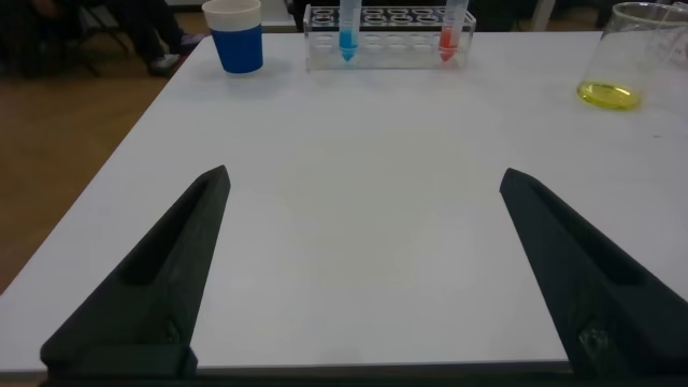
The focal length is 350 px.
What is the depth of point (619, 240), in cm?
28.4
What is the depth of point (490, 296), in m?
0.25
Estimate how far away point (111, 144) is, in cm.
160.9
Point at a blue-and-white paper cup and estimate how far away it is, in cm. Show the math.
Location: (232, 15)
Opposite edges: (213, 37), (261, 35)
Size in the image = sqrt((261 - 213)^2 + (37 - 35)^2) = 48 px
True size: about 6.4 cm
Distance = focal length * true size / size in the image = 350 * 6.4 / 48 = 46.7 cm
